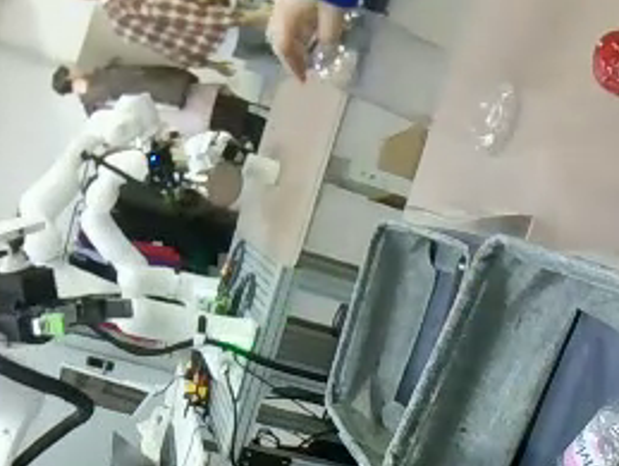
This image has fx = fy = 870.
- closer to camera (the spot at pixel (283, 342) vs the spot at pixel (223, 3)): The spot at pixel (283, 342)
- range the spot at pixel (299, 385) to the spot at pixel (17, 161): 10.9 feet
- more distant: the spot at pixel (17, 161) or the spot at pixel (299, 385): The spot at pixel (17, 161)
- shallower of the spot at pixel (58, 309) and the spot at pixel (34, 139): The spot at pixel (58, 309)
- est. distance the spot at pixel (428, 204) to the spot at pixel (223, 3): 13.4 feet
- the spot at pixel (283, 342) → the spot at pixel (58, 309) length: 5.1 feet
